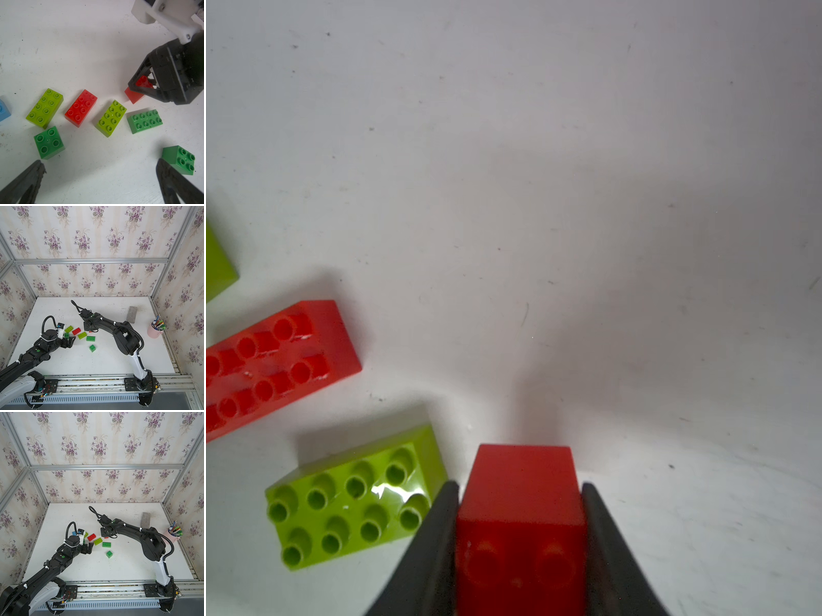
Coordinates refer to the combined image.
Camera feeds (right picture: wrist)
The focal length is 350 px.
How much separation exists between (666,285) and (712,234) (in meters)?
0.026

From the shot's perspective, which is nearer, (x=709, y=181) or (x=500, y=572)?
(x=500, y=572)

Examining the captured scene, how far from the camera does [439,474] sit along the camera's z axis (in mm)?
140

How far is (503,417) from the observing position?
0.144m

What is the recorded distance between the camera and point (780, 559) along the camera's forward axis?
13.7cm

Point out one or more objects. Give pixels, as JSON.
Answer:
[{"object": "small red brick", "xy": [521, 463]}]

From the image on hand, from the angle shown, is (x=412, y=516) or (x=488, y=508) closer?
(x=488, y=508)

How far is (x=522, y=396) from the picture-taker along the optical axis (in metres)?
0.143

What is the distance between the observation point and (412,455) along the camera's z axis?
12.9 centimetres

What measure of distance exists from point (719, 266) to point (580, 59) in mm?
94

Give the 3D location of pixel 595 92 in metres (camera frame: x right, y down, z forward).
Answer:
(0.032, -0.080, 0.136)

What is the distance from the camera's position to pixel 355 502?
0.131m

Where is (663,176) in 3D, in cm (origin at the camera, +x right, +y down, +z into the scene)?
(5.9, -4.8, 13.5)

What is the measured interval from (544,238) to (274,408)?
122mm

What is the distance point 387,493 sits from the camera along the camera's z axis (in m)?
0.130

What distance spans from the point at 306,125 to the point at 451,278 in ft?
0.285

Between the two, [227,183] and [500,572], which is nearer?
[500,572]

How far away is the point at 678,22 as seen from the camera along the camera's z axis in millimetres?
133
